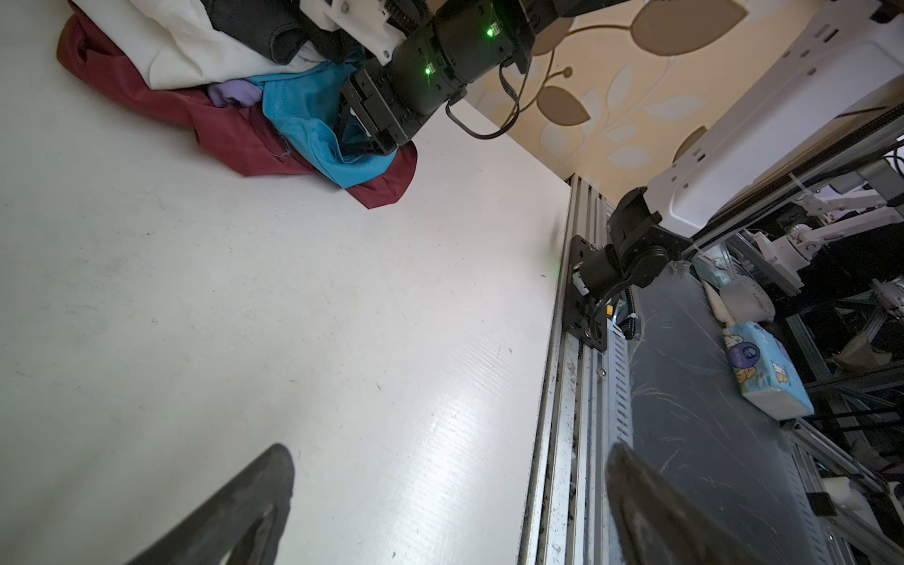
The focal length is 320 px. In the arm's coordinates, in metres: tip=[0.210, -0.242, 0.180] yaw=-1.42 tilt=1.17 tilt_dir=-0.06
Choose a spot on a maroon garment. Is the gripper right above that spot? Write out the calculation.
Maroon garment: pixel (237, 136)
Going straight down, the gripper lands at: (338, 508)
Gap right in the picture ≈ -0.148 m
Gap up in the picture ≈ 0.250 m
Picture right, in the arm's axes = (cos(yaw), sin(yaw)) = (cos(-1.42), sin(-1.42)) = (0.150, -0.989)
Picture up, in the arm's axes = (-sin(yaw), cos(yaw)) = (0.989, 0.150)
Move = gap right · picture right + gap up · picture up = -0.148 · (0.150, -0.989) + 0.250 · (0.989, 0.150) = (0.225, 0.184) m
New position = tip + move = (0.210, -0.242) + (0.225, 0.184) = (0.435, -0.058) m
Distance to move = √(0.225² + 0.184²) = 0.291 m
Lined up (within 0.02 m)? 0.291 ≥ 0.02, so no
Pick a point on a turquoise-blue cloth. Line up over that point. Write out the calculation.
Turquoise-blue cloth: pixel (299, 97)
Going straight down, the gripper lands at: (338, 508)
Gap right in the picture ≈ -0.116 m
Gap up in the picture ≈ 0.318 m
Picture right, in the arm's axes = (cos(yaw), sin(yaw)) = (cos(-1.42), sin(-1.42)) = (0.150, -0.989)
Picture up, in the arm's axes = (-sin(yaw), cos(yaw)) = (0.989, 0.150)
Move = gap right · picture right + gap up · picture up = -0.116 · (0.150, -0.989) + 0.318 · (0.989, 0.150) = (0.297, 0.162) m
New position = tip + move = (0.210, -0.242) + (0.297, 0.162) = (0.507, -0.080) m
Distance to move = √(0.297² + 0.162²) = 0.338 m
Already lined up (within 0.02 m)? 0.338 ≥ 0.02, so no
